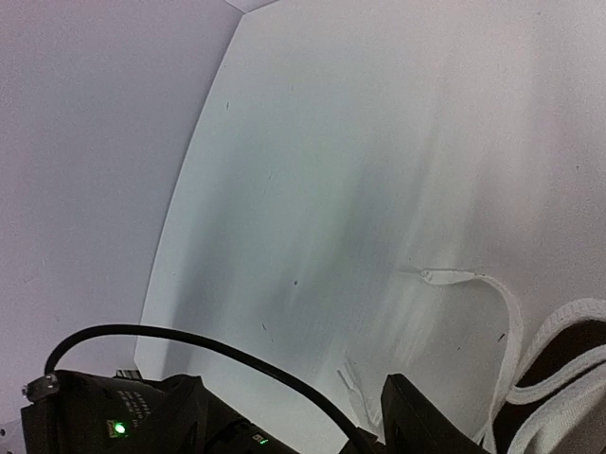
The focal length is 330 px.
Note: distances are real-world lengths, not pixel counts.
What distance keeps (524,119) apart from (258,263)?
0.281 m

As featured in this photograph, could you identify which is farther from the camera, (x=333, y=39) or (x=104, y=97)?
(x=104, y=97)

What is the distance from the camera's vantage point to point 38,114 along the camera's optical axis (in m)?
0.358

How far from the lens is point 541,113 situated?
16.9 cm

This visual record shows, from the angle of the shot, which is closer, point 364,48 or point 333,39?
point 364,48

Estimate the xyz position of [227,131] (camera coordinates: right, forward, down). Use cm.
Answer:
(-9.8, 44.5, -13.7)

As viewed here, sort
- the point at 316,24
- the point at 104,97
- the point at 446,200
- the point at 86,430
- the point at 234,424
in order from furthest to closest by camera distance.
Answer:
1. the point at 104,97
2. the point at 316,24
3. the point at 446,200
4. the point at 234,424
5. the point at 86,430

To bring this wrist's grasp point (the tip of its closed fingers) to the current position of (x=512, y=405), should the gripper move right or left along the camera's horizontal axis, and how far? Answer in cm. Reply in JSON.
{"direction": "right", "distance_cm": 10.1}

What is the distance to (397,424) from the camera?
0.081 metres

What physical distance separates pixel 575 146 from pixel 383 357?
202 millimetres

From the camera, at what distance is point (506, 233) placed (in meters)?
0.180

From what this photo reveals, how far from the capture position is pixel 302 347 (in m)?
0.281

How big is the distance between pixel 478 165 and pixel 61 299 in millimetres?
607

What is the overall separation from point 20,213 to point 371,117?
19.91 inches

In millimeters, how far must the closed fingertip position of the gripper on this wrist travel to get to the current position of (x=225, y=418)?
87

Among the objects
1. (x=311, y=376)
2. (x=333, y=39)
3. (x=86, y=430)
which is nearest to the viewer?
(x=86, y=430)

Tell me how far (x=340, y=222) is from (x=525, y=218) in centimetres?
15.2

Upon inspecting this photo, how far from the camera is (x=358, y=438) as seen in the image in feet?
0.463

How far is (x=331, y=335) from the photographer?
0.262 metres

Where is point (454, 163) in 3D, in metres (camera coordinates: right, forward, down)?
(0.114, 0.213, -0.047)

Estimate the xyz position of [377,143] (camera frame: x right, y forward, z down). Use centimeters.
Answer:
(6.9, 26.4, -7.2)

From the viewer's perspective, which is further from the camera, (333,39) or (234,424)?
(333,39)

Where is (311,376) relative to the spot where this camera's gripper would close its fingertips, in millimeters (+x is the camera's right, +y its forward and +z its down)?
(14, 174, 80)

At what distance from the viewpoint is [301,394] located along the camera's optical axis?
269mm

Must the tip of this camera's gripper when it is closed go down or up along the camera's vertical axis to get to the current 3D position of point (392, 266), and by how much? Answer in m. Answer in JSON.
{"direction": "up", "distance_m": 0.023}

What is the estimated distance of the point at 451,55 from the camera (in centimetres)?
22.4

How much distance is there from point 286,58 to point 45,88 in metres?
0.361
